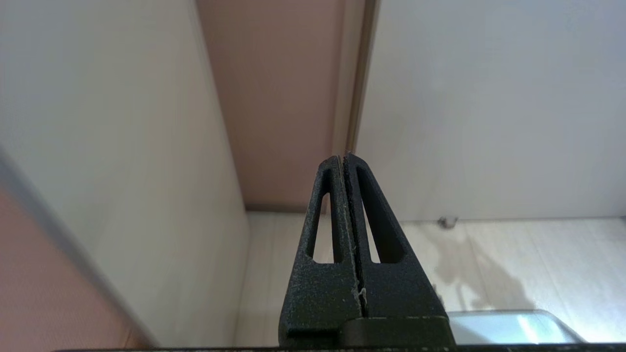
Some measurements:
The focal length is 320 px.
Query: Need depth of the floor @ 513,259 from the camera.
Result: That's 35.0 inches.
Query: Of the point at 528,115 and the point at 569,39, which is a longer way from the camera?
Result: Probably the point at 528,115.
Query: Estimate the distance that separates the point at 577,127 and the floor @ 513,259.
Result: I'd say 15.8 inches.
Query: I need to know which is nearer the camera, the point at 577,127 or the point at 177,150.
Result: I'd say the point at 177,150.
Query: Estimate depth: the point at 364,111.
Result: Looks like 25.2 inches.
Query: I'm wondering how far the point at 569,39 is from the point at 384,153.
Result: Around 14.9 inches.
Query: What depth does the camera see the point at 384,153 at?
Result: Depth: 28.8 inches.
